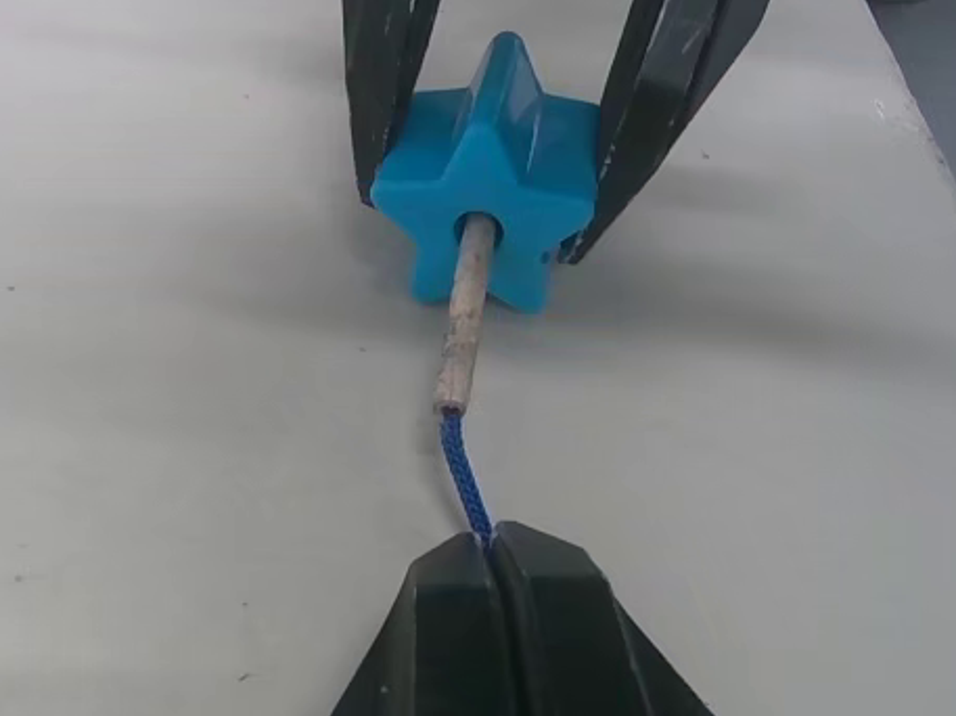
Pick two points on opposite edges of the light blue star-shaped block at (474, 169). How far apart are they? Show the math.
True span ≈ 3.0 cm
Endpoints: (401, 136), (586, 221)
Apparent span = √((586 - 401)² + (221 - 136)²) = 204 px
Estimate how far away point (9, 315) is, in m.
0.124
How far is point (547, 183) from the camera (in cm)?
11.3
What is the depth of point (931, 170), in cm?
16.6
